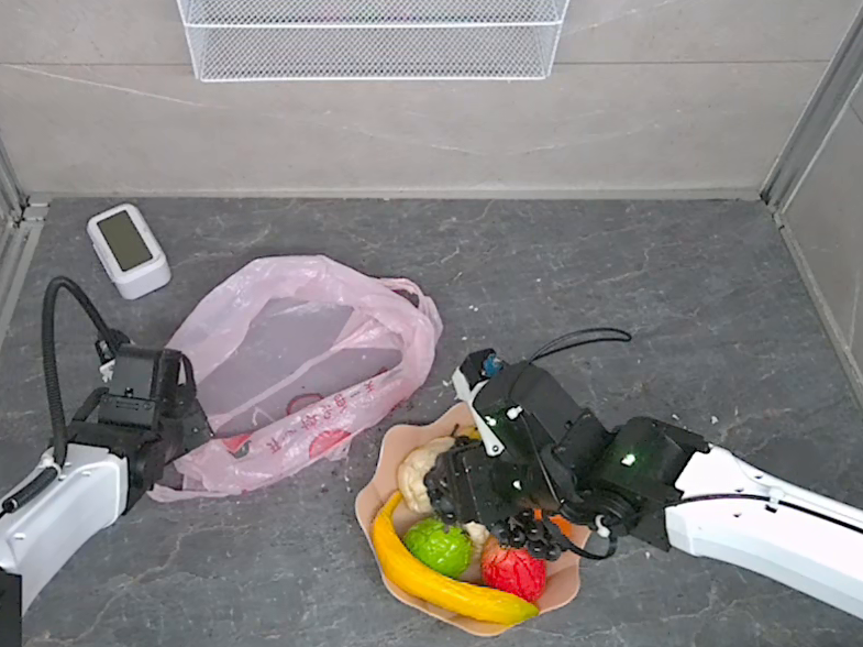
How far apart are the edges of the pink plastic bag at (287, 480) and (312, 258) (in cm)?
26.4
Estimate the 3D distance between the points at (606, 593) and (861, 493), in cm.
34.1
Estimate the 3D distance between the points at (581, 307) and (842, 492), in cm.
37.2
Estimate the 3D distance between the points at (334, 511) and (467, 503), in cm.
24.9
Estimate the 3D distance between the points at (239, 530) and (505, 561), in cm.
30.0
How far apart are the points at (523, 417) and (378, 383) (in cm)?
32.6
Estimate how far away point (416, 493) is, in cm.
85.4
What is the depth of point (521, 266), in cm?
115.3
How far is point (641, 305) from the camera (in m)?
1.11
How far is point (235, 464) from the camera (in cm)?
87.6
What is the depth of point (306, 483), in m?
0.94
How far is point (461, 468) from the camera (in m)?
0.71
